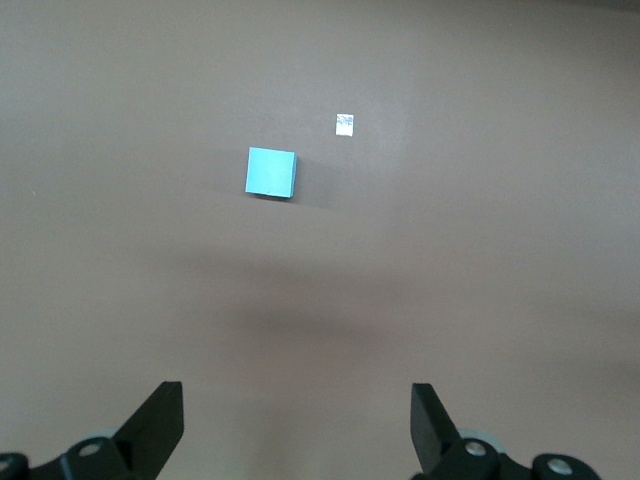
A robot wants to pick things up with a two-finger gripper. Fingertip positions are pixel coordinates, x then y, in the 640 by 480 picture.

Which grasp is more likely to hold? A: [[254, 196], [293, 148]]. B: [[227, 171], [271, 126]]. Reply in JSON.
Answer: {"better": "A", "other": "slips"}

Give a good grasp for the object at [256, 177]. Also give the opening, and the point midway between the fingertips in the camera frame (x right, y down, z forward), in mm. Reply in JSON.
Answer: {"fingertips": [[244, 170], [301, 176]], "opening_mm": 83, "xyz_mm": [-73, -104, 565]}

